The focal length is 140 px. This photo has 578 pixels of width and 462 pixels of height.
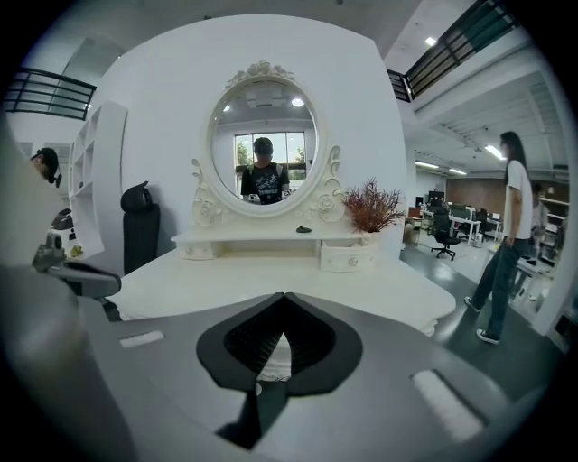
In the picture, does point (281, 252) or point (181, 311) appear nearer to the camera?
point (181, 311)

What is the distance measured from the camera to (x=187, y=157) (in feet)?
1.742

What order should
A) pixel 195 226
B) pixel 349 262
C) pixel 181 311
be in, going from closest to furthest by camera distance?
pixel 181 311
pixel 349 262
pixel 195 226

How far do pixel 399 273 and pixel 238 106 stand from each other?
90.6 centimetres

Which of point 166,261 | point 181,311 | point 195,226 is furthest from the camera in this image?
point 195,226

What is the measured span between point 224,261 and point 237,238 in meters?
0.110

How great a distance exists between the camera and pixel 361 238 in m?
0.443

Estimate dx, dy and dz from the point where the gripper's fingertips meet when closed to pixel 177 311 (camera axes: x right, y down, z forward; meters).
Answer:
(-0.239, 0.131, 0.119)

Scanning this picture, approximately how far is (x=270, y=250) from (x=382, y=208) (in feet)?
1.542

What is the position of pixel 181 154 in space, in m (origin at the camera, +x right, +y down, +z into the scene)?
(-0.538, -0.374, 0.531)

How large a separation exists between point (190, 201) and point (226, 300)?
557 millimetres

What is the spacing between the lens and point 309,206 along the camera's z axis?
0.546 meters

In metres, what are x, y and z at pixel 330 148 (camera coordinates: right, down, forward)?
(0.164, -0.317, 0.479)

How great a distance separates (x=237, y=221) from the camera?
0.565 meters

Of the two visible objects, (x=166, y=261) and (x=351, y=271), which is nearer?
(x=351, y=271)

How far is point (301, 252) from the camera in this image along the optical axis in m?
0.551

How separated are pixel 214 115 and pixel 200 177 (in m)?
0.292

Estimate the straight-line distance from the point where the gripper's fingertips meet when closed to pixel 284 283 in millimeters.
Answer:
259

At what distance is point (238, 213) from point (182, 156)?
432 mm

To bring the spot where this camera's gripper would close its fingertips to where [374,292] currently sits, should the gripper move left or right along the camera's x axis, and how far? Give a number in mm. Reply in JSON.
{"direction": "right", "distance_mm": 215}

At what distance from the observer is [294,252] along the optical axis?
553 mm

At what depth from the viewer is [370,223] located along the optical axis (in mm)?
466

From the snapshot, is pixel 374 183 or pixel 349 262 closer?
pixel 349 262

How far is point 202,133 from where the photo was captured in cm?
47.2

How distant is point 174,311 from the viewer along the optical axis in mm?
223

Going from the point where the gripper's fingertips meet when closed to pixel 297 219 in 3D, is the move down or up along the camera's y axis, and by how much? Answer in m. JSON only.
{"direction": "up", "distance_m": 0.092}

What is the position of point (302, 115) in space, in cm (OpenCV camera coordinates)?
(6.3, -49.3, 48.7)
